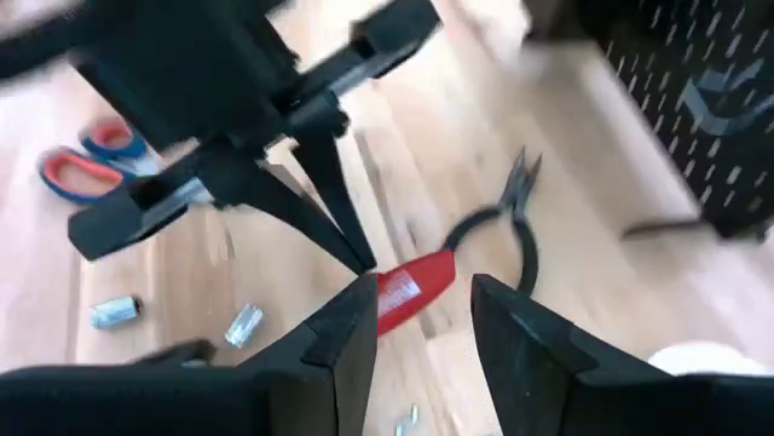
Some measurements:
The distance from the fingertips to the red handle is 7.1 cm.
